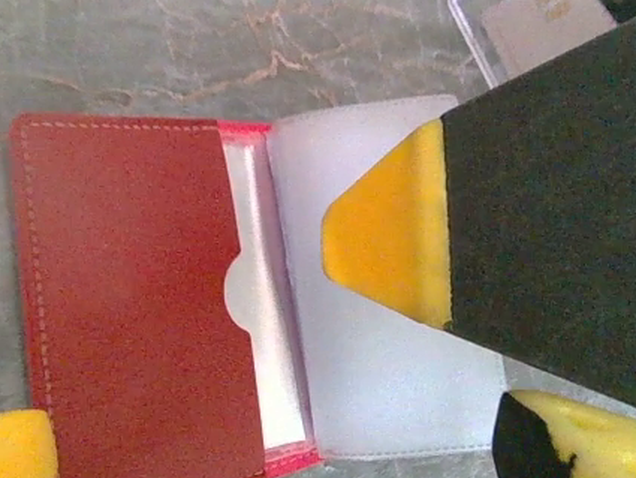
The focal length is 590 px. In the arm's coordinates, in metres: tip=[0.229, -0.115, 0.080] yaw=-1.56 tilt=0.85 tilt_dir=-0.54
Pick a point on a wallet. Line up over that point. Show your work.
Wallet: at (201, 364)
Spot straight below the gripper: (146, 399)
Offset right in the picture ≈ 0.015 m
Offset up in the picture ≈ 0.008 m
Picture right, in the arm's axes = (cos(yaw), sin(yaw)) = (cos(-1.56), sin(-1.56)) = (0.011, -1.000)
Picture up, in the arm's axes = (-sin(yaw), cos(yaw)) = (1.000, 0.011)
Move = offset right * picture right + offset up * picture up = 0.015 * (0.011, -1.000) + 0.008 * (1.000, 0.011) = (0.008, -0.015) m
Goal = tip + move = (0.229, -0.115) + (0.008, -0.015) = (0.237, -0.130) m
Distance to move = sqrt(0.008^2 + (-0.015)^2) = 0.017 m
Lined up before the move (within 0.02 m)? 0.017 < 0.02, so yes
